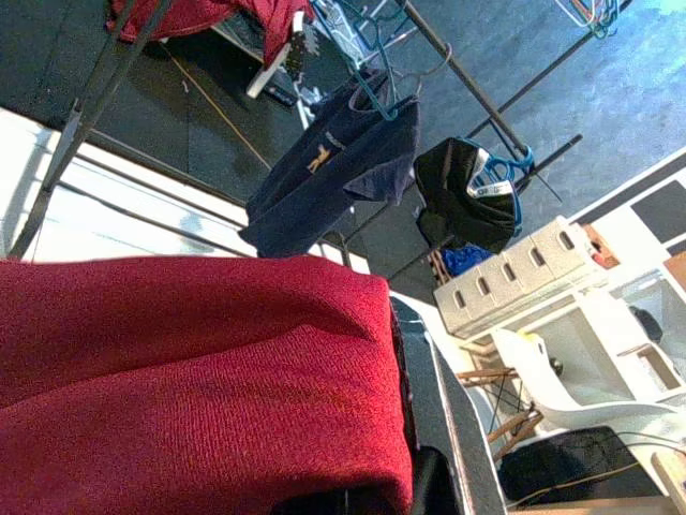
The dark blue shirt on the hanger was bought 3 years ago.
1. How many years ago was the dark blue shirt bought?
It was bought 3 years ago.
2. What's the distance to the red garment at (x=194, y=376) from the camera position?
2.6 inches
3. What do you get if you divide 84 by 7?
Twelve
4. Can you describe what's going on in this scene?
This is a tilted view of a room with clothes hanging on a dark metal rack and a large piece of red fabric close to the camera. Behind the rack are a white chair with wooden legs, white shelving and a row of pale storage boxes. The wall in the background is a bluish grey.
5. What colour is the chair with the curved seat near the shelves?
The chair is white.
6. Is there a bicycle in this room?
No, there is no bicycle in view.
